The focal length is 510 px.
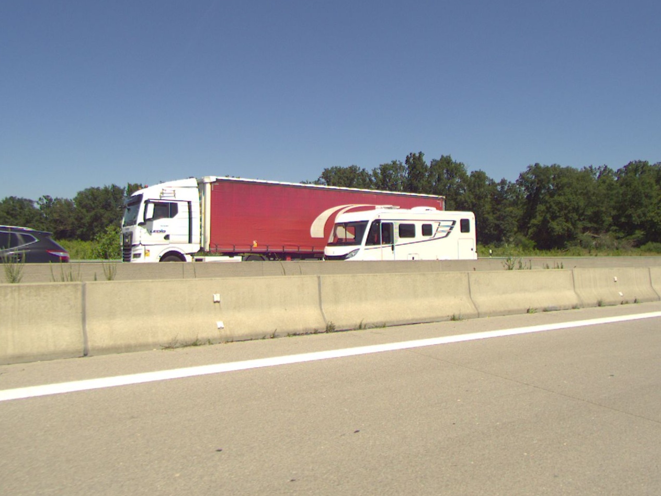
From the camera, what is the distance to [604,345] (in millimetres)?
7504

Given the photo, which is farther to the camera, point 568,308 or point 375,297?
point 568,308

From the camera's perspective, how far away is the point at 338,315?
811cm

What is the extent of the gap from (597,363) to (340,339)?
306 centimetres

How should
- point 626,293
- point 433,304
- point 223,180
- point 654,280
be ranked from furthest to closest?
point 223,180 > point 654,280 > point 626,293 > point 433,304

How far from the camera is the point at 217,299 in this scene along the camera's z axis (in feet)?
23.0

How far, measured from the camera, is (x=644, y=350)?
7.34 m

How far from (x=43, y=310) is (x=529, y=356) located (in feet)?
19.2

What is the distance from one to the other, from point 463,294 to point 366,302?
7.96ft

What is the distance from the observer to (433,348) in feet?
22.2

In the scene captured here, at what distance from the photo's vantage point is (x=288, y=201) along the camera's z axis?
22.4 m

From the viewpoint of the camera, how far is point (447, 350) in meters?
6.75

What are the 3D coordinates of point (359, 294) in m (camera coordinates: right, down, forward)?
(0.44, 0.73, 8.59)

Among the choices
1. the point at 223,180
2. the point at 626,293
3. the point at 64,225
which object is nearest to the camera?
the point at 64,225

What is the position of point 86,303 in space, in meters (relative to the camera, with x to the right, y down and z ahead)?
(-2.94, 0.65, 5.93)

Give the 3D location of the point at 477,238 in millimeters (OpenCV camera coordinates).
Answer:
(6495, -436, 24065)

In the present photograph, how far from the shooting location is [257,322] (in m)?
7.19

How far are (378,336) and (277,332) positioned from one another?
55.9 inches

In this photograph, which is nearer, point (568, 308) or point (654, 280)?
point (568, 308)

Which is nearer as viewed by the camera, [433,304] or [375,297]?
[375,297]

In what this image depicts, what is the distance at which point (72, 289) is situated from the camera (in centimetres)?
585

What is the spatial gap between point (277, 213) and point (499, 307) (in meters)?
13.2

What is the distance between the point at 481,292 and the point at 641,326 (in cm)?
254
